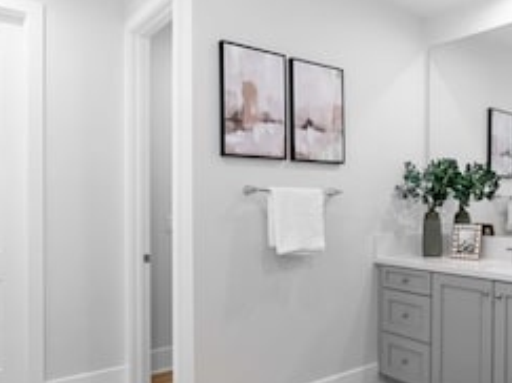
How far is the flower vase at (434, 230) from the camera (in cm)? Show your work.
Edge pixels: (432, 208), (432, 257)
True span ~ 31.6 cm
Span in the image = 257 - 208 = 49 px
Focal length ~ 490 px
Distance from the camera = focal length * true span / span in the image = 490 * 31.6 / 49 = 316.0 cm
